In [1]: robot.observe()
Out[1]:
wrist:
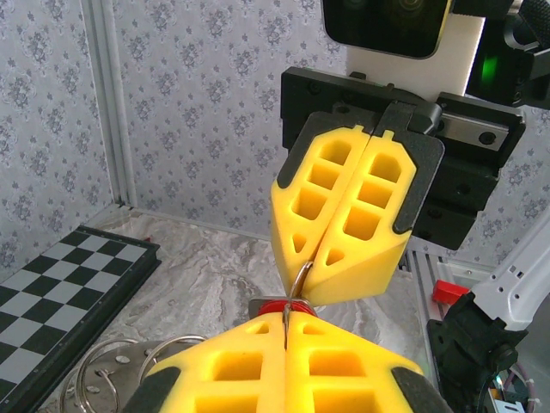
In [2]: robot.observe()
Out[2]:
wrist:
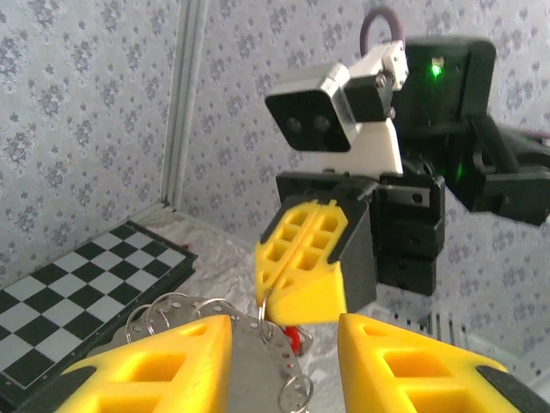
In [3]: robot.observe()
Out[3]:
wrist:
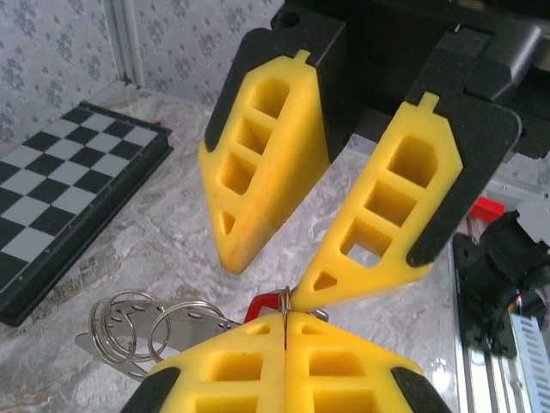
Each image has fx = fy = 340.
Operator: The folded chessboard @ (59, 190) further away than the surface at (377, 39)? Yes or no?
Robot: Yes.
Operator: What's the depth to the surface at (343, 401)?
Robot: 2.3 inches.
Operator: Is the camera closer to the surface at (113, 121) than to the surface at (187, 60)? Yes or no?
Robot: Yes.
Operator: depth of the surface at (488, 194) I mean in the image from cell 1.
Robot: 5.7 inches.
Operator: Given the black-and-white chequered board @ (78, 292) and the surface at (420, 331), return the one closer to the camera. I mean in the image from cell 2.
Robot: The black-and-white chequered board @ (78, 292).
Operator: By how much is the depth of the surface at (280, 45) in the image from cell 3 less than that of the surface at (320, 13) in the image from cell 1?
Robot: 20.1 inches.
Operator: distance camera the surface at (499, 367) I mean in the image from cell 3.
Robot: 17.1 inches.
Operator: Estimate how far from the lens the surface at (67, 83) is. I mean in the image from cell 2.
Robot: 21.1 inches.
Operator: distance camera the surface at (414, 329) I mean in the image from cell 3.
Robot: 17.8 inches.
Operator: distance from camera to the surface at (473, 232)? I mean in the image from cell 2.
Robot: 27.0 inches.
